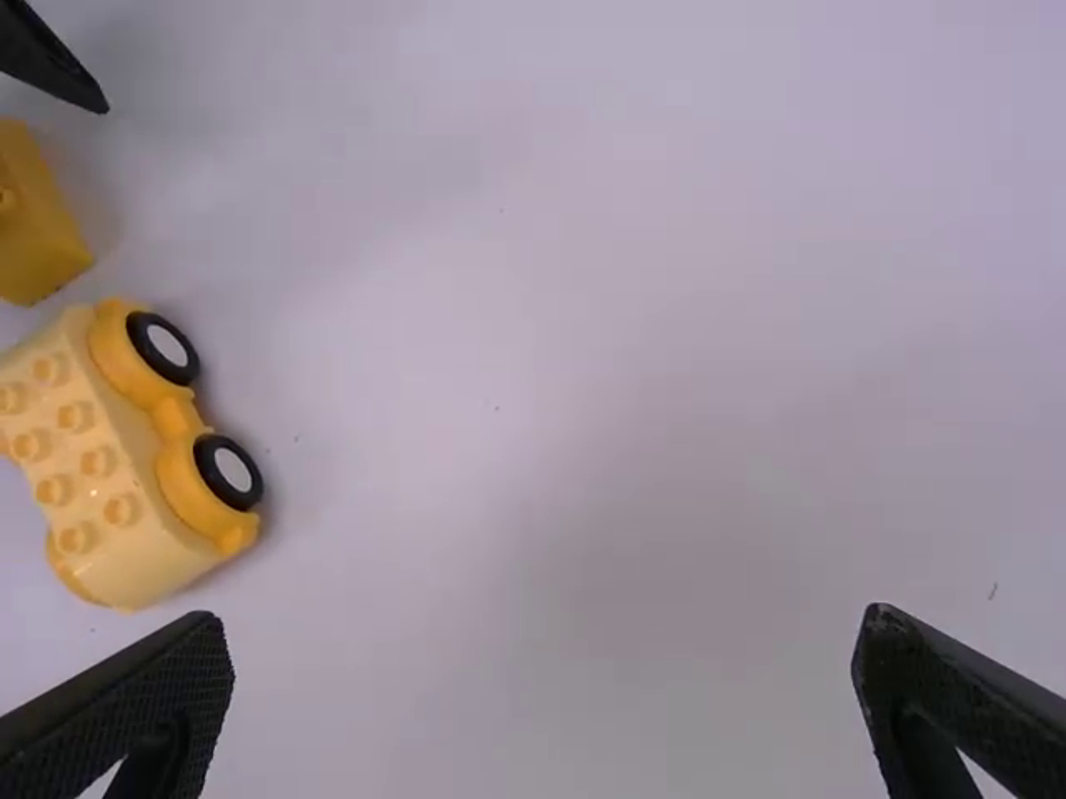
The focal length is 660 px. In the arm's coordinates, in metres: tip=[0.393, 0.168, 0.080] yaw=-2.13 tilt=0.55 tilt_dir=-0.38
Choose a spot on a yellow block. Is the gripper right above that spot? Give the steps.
Yellow block: at (45, 253)
Where the gripper would land: (580, 549)
Offset right in the image ≈ -0.183 m
Offset up in the image ≈ 0.102 m
Image right, in the arm's axes = (cos(yaw), sin(yaw)) = (cos(-2.13), sin(-2.13)) = (-0.531, -0.848)
Image up, in the arm's axes = (-sin(yaw), cos(yaw)) = (0.848, -0.531)
Move = offset right · image right + offset up · image up = -0.183 · (-0.531, -0.848) + 0.102 · (0.848, -0.531) = (0.184, 0.101) m
Target = tip + move = (0.393, 0.168) + (0.184, 0.101) = (0.577, 0.269) m
Length of the move = √(0.184² + 0.101²) = 0.210 m
Lined up (within 0.02 m)? 0.210 ≥ 0.02, so no
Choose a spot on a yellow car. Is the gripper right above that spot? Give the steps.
Yellow car: at (145, 495)
Where the gripper would land: (580, 549)
Offset right in the image ≈ -0.123 m
Offset up in the image ≈ 0.020 m
Image right, in the arm's axes = (cos(yaw), sin(yaw)) = (cos(-2.13), sin(-2.13)) = (-0.531, -0.848)
Image up, in the arm's axes = (-sin(yaw), cos(yaw)) = (0.848, -0.531)
Move = offset right · image right + offset up · image up = -0.123 · (-0.531, -0.848) + 0.020 · (0.848, -0.531) = (0.082, 0.094) m
Target = tip + move = (0.393, 0.168) + (0.082, 0.094) = (0.475, 0.262) m
Length of the move = √(0.082² + 0.094²) = 0.125 m
Lined up (within 0.02 m)? 0.125 ≥ 0.02, so no
